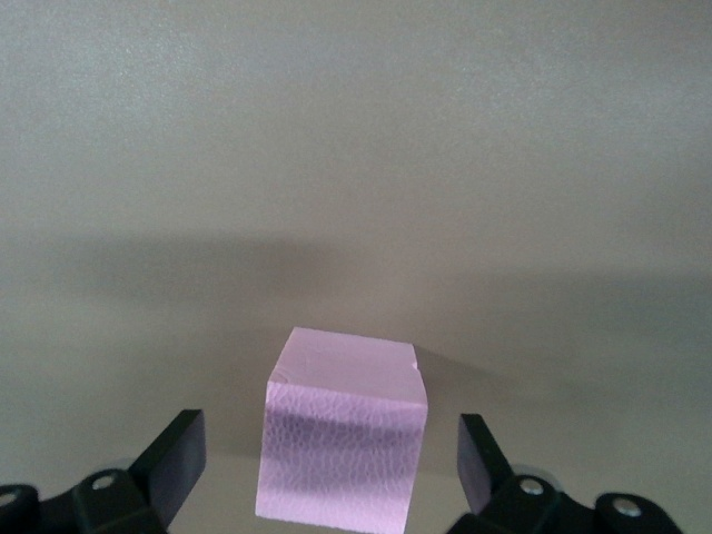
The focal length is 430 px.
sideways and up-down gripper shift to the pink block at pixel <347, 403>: 6 mm to the right, 17 mm up
